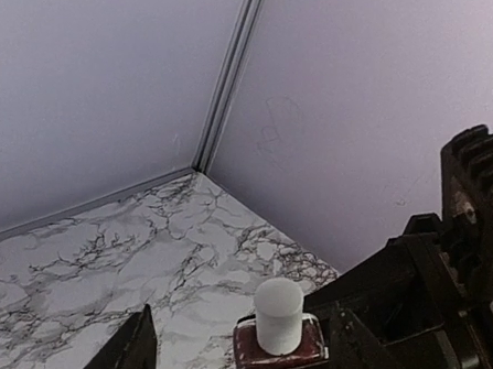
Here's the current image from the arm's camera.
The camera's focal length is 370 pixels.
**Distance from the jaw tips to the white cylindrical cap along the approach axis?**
about 2.2 centimeters

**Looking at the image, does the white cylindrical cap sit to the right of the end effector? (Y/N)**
Y

